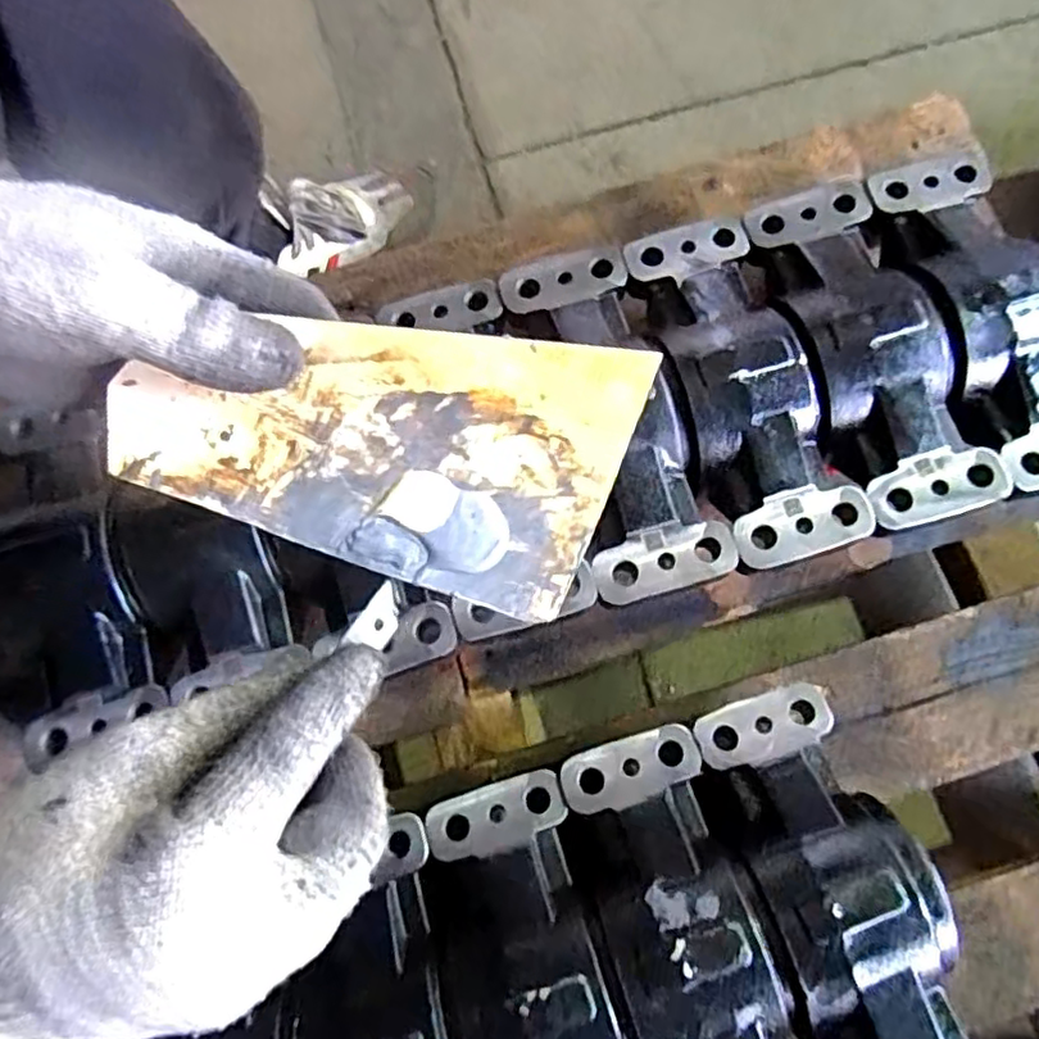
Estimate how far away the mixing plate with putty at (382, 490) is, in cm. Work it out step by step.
Edge pixels: (120, 368), (594, 537)
Actual size ≈ 18.5 cm
Apparent size = sqrt((594 - 120)^2 + (537 - 368)^2) = 503 px
Focal length ≈ 760 px
Depth = focal length * actual size / apparent size = 760 * 18.5 / 503 = 28.0 cm
